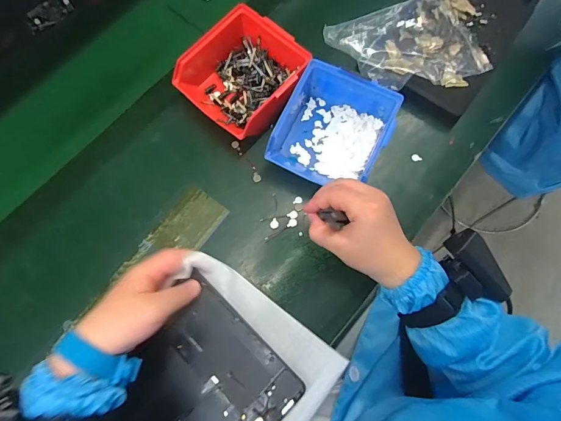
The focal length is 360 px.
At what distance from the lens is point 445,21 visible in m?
0.499

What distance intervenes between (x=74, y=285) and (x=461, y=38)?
0.588 metres

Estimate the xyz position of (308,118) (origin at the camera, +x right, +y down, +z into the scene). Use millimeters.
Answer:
(37, -124, 488)

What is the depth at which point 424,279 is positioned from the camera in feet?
1.117

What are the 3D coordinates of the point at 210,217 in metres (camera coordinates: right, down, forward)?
(-0.086, 0.009, 0.449)

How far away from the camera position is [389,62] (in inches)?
18.19

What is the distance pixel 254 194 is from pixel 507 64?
1.397ft

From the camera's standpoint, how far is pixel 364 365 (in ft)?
1.719

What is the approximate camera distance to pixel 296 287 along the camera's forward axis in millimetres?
434

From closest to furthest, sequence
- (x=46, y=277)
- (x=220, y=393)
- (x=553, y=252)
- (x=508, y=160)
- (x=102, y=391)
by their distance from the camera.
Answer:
(x=102, y=391) → (x=220, y=393) → (x=46, y=277) → (x=508, y=160) → (x=553, y=252)

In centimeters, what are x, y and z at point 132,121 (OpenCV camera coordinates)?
(-19.3, -11.6, 47.5)

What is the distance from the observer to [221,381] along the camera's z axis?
33.4cm

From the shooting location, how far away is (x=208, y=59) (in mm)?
488

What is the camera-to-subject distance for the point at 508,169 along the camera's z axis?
0.799 metres

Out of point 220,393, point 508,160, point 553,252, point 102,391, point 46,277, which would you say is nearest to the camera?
point 102,391

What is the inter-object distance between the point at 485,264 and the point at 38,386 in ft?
1.248

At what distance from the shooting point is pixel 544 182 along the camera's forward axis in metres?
0.787

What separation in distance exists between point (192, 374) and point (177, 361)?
0.019 meters

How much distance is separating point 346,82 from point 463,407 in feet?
1.183

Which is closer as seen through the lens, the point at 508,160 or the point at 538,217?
the point at 508,160

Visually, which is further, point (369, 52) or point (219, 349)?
point (369, 52)

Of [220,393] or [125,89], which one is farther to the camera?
[125,89]

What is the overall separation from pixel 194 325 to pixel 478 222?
104.1 cm
